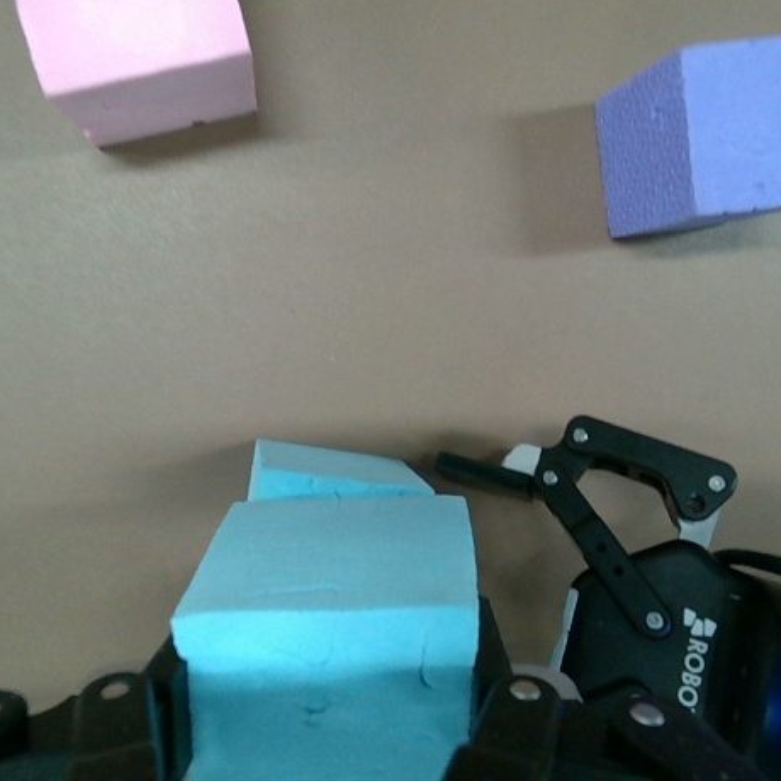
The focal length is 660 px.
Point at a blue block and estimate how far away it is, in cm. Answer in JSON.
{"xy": [719, 134], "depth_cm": 22.1}
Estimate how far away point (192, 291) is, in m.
0.255
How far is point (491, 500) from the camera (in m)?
0.283
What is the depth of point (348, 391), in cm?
27.0
